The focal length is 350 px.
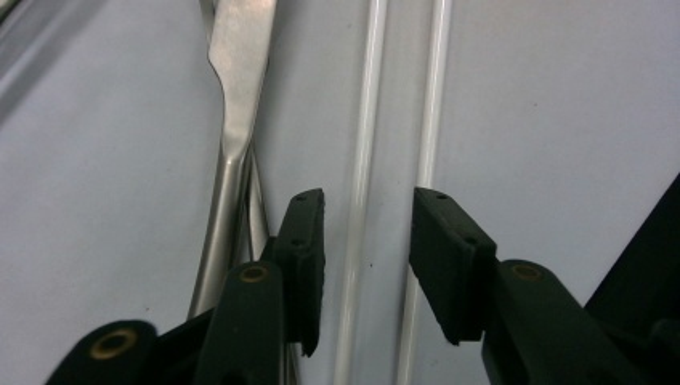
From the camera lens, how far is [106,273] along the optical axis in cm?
13.3

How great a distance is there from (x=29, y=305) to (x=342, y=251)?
0.396 ft

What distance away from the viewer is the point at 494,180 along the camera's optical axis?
0.459 feet

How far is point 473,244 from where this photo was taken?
7.2 centimetres

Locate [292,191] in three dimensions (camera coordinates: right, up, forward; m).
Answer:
(-0.018, 0.001, 0.137)

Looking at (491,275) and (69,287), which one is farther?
(69,287)

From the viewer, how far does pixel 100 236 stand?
5.26 inches

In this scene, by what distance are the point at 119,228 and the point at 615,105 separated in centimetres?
20.6

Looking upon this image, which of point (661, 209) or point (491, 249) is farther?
point (661, 209)

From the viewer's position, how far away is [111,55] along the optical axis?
0.450 feet

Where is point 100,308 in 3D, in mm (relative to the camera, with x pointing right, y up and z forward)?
(-92, -44, 132)

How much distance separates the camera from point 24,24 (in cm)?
13.6

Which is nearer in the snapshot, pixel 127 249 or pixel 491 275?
pixel 491 275

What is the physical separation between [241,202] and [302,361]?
66mm

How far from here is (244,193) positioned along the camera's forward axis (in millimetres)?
129

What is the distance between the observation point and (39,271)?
0.13m

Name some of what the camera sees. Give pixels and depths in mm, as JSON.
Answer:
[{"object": "steel knife", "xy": [231, 97], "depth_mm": 123}]
